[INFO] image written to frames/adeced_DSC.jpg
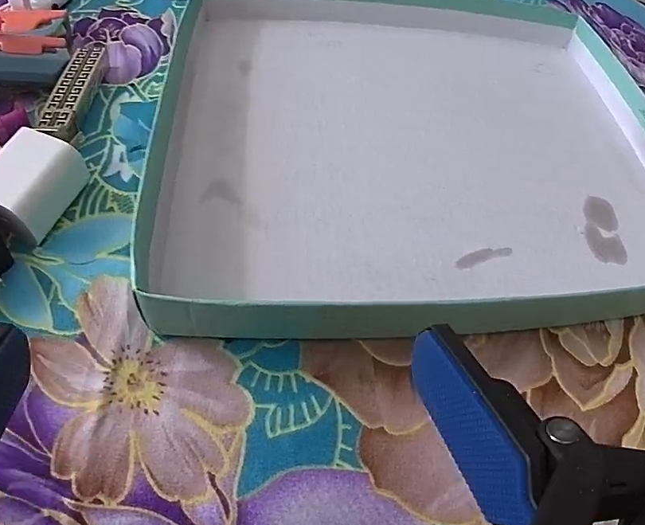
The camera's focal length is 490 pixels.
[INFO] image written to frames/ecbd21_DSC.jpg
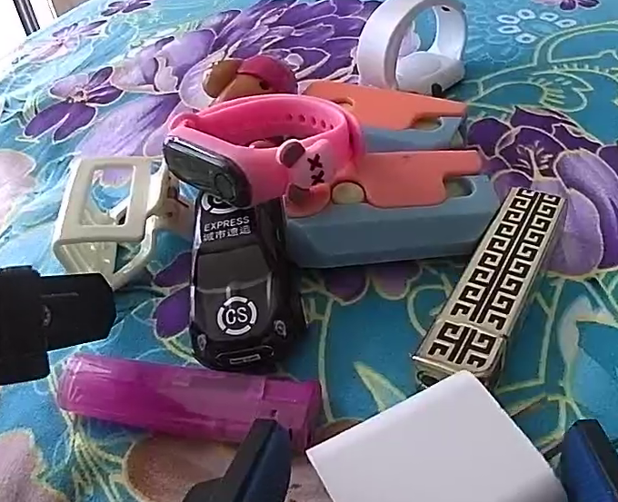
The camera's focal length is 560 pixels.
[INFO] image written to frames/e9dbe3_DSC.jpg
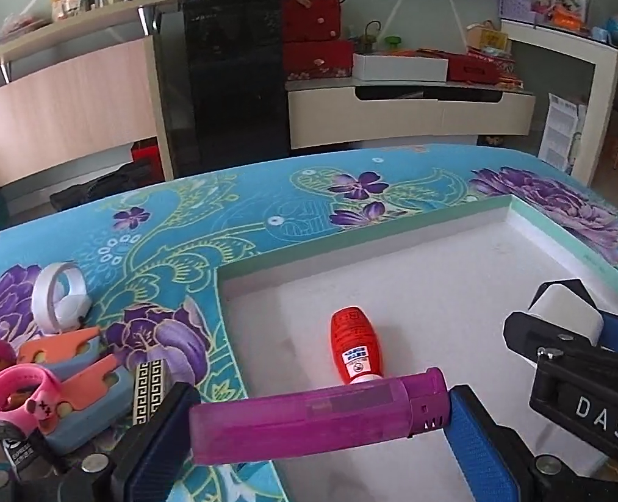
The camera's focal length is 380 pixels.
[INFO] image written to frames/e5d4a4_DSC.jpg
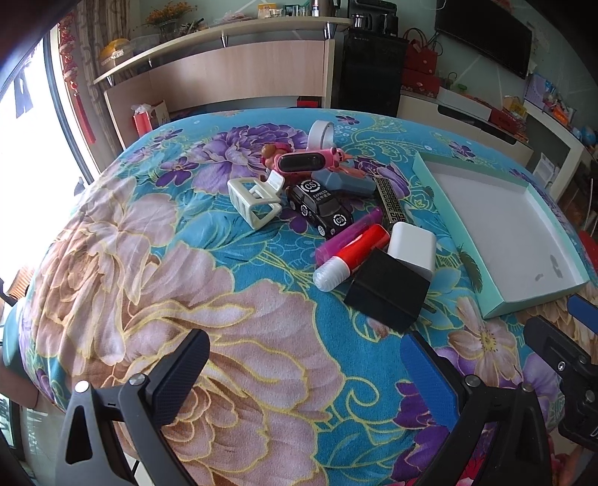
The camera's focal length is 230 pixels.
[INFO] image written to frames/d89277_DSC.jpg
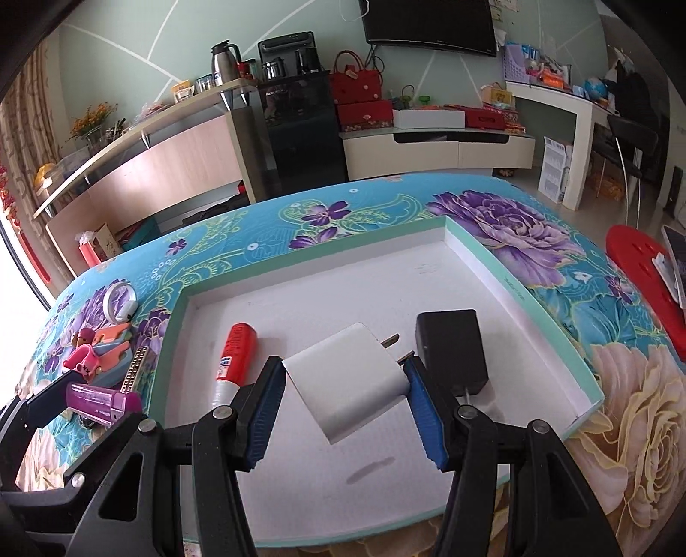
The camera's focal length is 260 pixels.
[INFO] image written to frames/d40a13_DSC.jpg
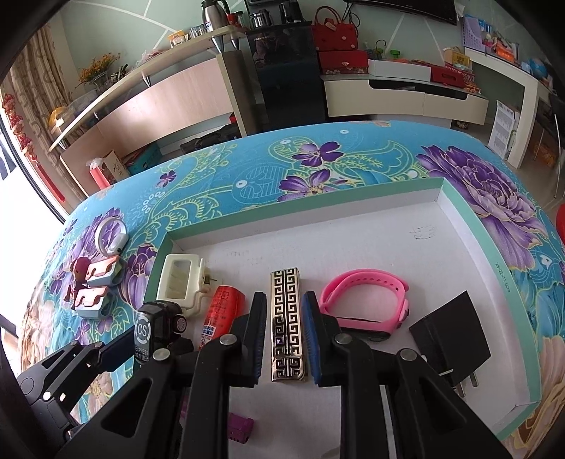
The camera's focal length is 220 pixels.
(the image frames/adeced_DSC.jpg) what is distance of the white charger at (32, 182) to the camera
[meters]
Measured from the camera, the white charger at (32, 182) is 0.176 meters away.
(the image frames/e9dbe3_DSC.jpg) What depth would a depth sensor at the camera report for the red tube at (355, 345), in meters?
Seen from the camera, the red tube at (355, 345) lies at a depth of 0.205 meters.
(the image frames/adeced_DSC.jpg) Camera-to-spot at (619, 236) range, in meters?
The camera depth at the spot at (619, 236) is 0.230 meters.
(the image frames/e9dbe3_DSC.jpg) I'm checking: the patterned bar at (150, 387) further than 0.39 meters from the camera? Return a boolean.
false
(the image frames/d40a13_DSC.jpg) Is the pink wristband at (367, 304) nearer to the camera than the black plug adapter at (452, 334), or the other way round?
Of the black plug adapter at (452, 334) and the pink wristband at (367, 304), the lower depth value goes to the black plug adapter.
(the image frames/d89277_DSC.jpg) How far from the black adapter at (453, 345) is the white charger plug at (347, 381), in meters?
A string stretched from the white charger plug at (347, 381) to the black adapter at (453, 345) would measure 0.083 meters.
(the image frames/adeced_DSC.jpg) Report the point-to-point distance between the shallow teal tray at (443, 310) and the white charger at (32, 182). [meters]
The shallow teal tray at (443, 310) and the white charger at (32, 182) are 0.171 meters apart.
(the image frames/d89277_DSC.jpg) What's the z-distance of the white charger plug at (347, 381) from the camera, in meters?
The image puts the white charger plug at (347, 381) at a depth of 0.099 meters.
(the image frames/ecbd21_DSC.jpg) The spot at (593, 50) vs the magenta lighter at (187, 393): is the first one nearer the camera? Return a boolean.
false
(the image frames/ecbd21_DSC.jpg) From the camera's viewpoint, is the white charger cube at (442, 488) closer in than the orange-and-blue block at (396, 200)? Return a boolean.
true
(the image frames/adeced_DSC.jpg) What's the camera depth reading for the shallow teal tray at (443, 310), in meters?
The shallow teal tray at (443, 310) appears at a camera distance of 0.168 meters.
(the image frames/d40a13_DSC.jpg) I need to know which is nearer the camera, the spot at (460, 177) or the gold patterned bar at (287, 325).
Of the two, the spot at (460, 177) and the gold patterned bar at (287, 325), the one nearest the camera is the gold patterned bar at (287, 325).
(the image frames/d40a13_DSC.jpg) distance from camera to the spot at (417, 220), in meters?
The spot at (417, 220) sits 0.177 meters from the camera.
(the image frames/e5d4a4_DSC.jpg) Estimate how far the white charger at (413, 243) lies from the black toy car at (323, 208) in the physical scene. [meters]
The white charger at (413, 243) lies at a distance from the black toy car at (323, 208) of about 0.083 meters.
